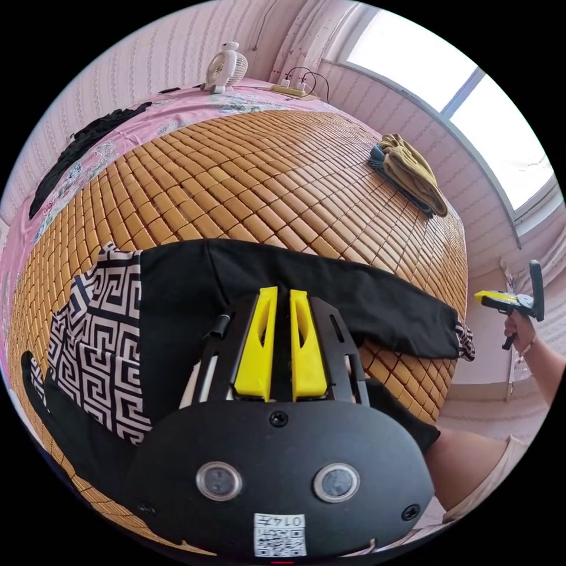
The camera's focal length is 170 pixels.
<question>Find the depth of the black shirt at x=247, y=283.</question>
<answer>Relative to the camera, the black shirt at x=247, y=283 sits at a depth of 17.0 cm.</answer>
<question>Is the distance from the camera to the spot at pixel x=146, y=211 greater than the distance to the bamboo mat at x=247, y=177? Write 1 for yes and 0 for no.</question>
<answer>0</answer>
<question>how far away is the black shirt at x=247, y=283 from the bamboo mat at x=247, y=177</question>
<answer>The black shirt at x=247, y=283 lies at a distance from the bamboo mat at x=247, y=177 of about 18.6 cm.</answer>
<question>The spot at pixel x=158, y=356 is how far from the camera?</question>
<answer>The camera is separated from the spot at pixel x=158, y=356 by 12.8 cm.</answer>
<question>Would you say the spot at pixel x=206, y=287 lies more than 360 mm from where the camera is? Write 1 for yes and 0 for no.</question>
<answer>0</answer>
